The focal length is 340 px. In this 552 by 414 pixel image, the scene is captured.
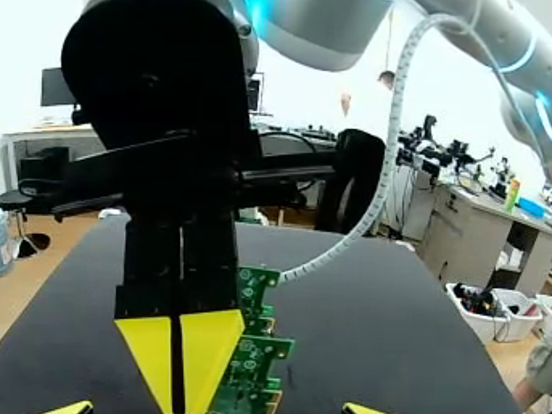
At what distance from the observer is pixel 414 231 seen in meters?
2.40

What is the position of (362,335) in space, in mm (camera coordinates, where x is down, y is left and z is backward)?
(167, -122, -425)

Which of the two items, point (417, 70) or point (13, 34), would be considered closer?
point (13, 34)

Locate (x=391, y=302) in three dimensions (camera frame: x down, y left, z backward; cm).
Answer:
(14.5, -19.4, -51.8)

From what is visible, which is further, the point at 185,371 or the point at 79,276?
the point at 79,276

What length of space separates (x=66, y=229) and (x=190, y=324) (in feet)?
8.13

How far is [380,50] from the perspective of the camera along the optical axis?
2.69m

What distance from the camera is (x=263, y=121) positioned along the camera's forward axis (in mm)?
2701

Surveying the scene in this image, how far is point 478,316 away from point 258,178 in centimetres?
189.2

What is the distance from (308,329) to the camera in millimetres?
418

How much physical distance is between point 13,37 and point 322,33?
2.87m

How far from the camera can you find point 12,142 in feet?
6.54

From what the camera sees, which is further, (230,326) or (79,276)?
(79,276)

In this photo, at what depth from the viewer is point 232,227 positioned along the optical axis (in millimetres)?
132

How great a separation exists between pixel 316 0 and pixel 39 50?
317.3cm

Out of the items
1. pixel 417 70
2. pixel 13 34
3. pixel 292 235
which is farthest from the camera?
pixel 417 70

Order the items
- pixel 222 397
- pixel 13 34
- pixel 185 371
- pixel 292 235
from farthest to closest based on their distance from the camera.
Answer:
1. pixel 13 34
2. pixel 292 235
3. pixel 222 397
4. pixel 185 371

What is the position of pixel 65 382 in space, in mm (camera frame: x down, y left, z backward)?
(170, 210, -257)

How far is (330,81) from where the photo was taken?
2757 mm

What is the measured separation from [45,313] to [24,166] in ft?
8.14

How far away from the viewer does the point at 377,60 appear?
271.4 centimetres

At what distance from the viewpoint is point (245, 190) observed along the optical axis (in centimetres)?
15.0

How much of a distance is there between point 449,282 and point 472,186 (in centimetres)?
78.8
